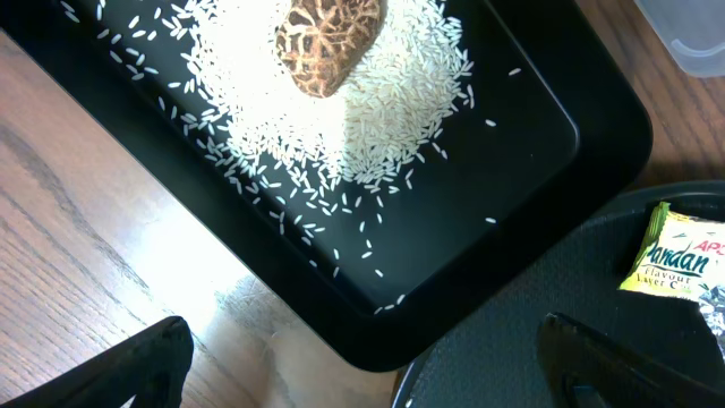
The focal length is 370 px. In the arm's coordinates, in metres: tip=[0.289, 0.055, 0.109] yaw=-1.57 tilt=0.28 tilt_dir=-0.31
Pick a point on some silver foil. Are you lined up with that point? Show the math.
Silver foil: at (708, 300)
Going straight down, the gripper lands at: (345, 224)
Offset right in the picture ≈ 0.223 m
Offset up in the picture ≈ -0.048 m
Picture right, in the arm's axes = (cos(yaw), sin(yaw)) = (cos(-1.57), sin(-1.57)) = (0.001, -1.000)
Picture up, in the arm's axes = (-sin(yaw), cos(yaw)) = (1.000, 0.001)
Move = offset right × picture right + offset up × picture up = 0.223 × (0.001, -1.000) + (-0.048) × (1.000, 0.001) = (-0.048, -0.223) m
New position = tip + move = (0.289, 0.055) + (-0.048, -0.223) = (0.241, -0.168) m
Distance to move = √((-0.048)² + (-0.223)²) = 0.228 m
Lined up (within 0.02 m)? 0.228 ≥ 0.02, so no
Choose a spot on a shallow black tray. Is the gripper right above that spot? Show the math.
Shallow black tray: at (535, 170)
Going straight down, the gripper lands at: (345, 224)
Offset right in the picture ≈ 0.109 m
Offset up in the picture ≈ 0.031 m
Picture right, in the arm's axes = (cos(yaw), sin(yaw)) = (cos(-1.57), sin(-1.57)) = (0.001, -1.000)
Picture up, in the arm's axes = (-sin(yaw), cos(yaw)) = (1.000, 0.001)
Move = offset right × picture right + offset up × picture up = 0.109 × (0.001, -1.000) + 0.031 × (1.000, 0.001) = (0.031, -0.109) m
New position = tip + move = (0.289, 0.055) + (0.031, -0.109) = (0.320, -0.054) m
Distance to move = √(0.031² + (-0.109)²) = 0.113 m
Lined up (within 0.02 m)? 0.113 ≥ 0.02, so no
